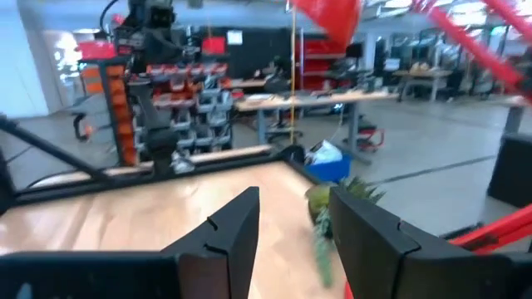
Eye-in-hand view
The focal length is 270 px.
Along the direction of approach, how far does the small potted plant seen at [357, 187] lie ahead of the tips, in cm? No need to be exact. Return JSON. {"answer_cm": 31}
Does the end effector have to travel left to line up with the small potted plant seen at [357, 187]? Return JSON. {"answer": false}
